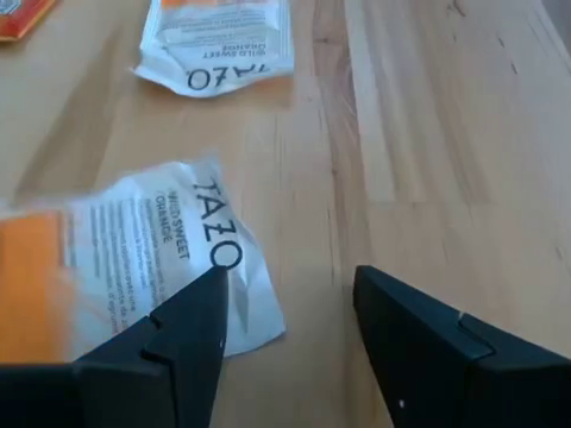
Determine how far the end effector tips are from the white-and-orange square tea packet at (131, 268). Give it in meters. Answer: 0.049 m
